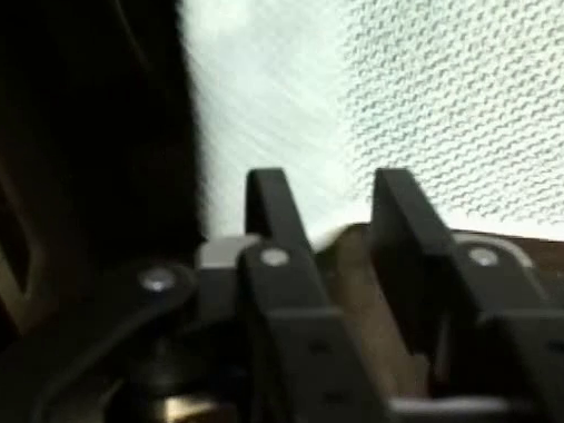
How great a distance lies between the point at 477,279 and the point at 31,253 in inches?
23.05

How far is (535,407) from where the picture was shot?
95 millimetres

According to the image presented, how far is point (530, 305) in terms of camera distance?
0.121 meters

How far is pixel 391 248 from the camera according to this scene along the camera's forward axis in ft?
0.532

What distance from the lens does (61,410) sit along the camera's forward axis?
0.313ft

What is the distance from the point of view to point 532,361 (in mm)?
101

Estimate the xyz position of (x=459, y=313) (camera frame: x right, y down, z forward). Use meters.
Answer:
(0.026, 0.015, 0.125)

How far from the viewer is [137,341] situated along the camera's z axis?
0.109 meters

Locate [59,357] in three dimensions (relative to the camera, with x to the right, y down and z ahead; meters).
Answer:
(-0.028, 0.019, 0.102)

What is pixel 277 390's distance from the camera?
0.312 ft

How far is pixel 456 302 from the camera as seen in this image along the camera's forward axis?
5.03 inches

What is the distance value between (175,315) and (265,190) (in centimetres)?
4.8

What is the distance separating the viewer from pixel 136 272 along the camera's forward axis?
121 mm

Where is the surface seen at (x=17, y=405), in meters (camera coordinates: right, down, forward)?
(-0.031, 0.022, 0.093)
